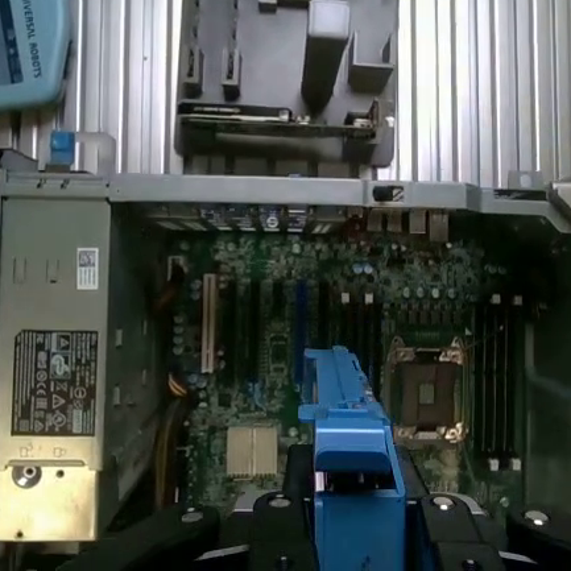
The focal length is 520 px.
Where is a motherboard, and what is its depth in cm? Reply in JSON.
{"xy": [421, 307], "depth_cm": 47.6}
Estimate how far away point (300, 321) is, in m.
0.469
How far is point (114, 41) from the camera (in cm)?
48.8
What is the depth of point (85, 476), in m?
0.317
